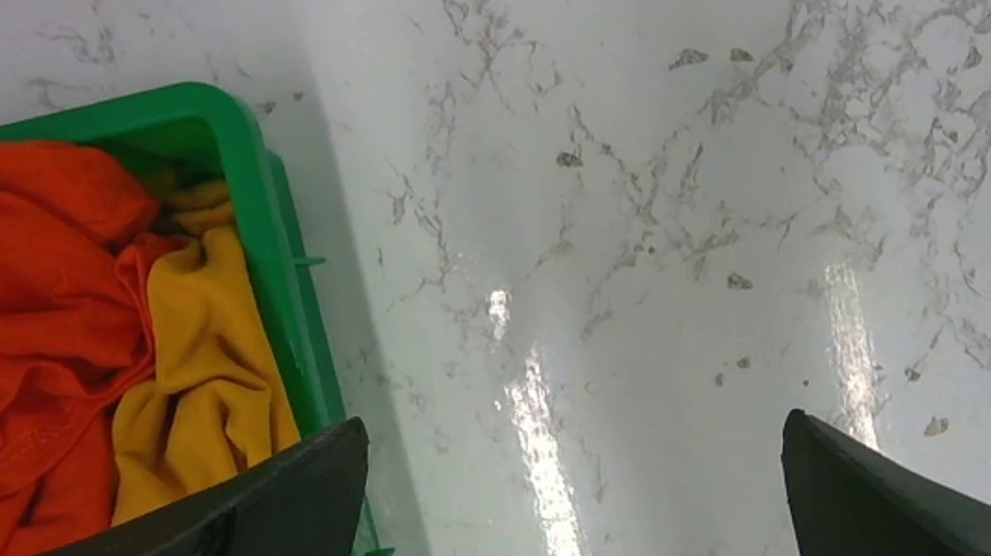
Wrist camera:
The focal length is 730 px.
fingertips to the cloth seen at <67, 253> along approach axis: 9.0 cm
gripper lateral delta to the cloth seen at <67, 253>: 16.3 cm to the left
